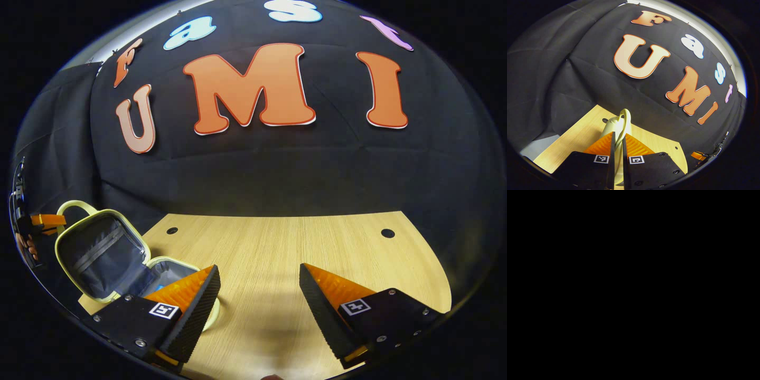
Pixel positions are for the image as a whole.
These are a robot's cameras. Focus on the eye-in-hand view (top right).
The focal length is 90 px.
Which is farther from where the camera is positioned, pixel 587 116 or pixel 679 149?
pixel 679 149

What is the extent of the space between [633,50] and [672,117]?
0.719 meters

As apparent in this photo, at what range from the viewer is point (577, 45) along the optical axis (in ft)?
1.485

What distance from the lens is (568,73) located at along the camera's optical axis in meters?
0.547

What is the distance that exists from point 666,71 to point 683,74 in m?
0.149

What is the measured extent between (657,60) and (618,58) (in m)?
0.271

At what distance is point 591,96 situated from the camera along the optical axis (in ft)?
2.307

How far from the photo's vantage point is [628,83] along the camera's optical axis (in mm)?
615

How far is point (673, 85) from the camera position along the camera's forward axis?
0.584 m

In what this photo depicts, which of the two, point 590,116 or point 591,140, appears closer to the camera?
point 591,140

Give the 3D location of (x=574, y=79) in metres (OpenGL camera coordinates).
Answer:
(-0.499, 0.161, -0.593)

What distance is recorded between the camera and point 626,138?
11.0 centimetres

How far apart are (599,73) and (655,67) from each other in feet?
1.388

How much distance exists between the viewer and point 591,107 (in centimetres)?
75.9

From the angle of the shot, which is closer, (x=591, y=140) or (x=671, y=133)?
(x=591, y=140)

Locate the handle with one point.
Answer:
[625, 119]

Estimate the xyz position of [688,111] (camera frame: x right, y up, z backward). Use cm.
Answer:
(52.4, -16.9, -65.8)

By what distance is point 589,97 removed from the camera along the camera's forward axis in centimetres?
70.8
